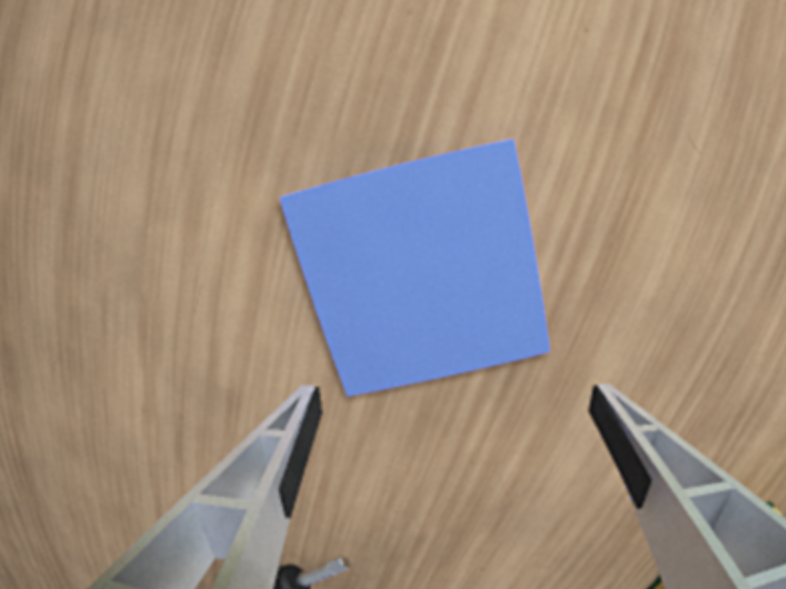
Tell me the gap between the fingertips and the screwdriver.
215 mm
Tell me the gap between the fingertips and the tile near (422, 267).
81 mm
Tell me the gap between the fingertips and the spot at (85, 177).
193 mm
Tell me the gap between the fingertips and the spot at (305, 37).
144 mm
